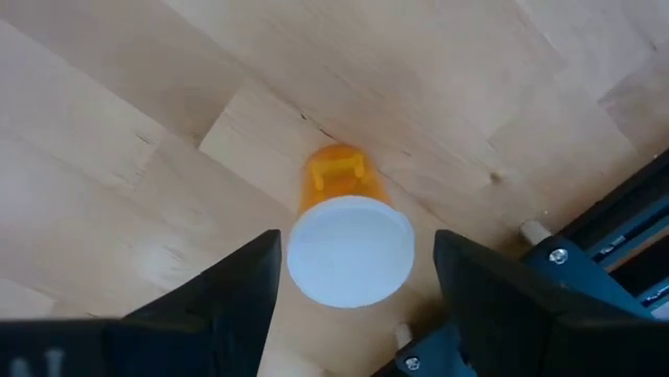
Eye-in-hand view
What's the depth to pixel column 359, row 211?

11.0 centimeters

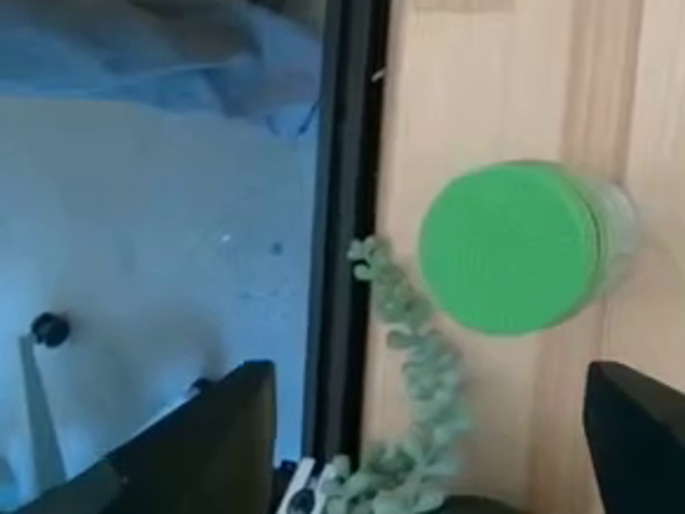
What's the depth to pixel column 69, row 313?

154.6 centimeters

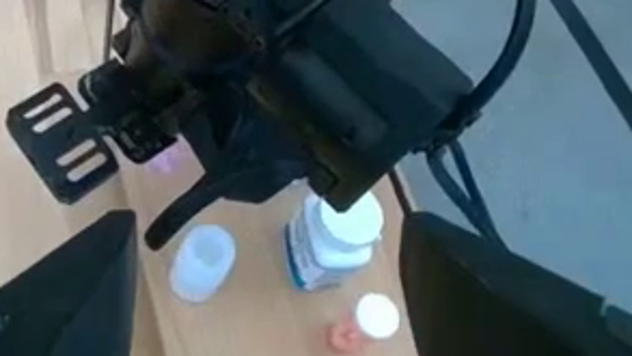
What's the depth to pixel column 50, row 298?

7.0 centimeters

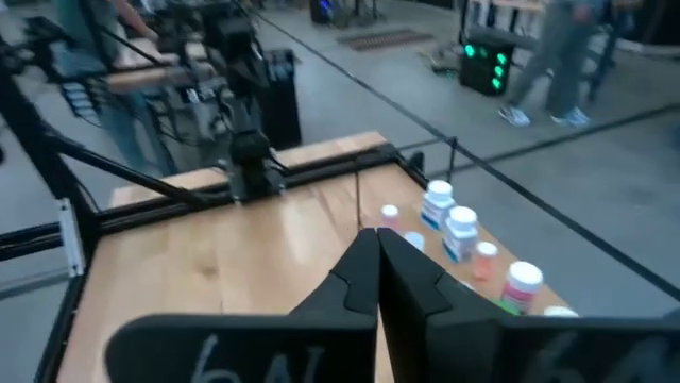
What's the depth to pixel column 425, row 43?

502.2 centimeters

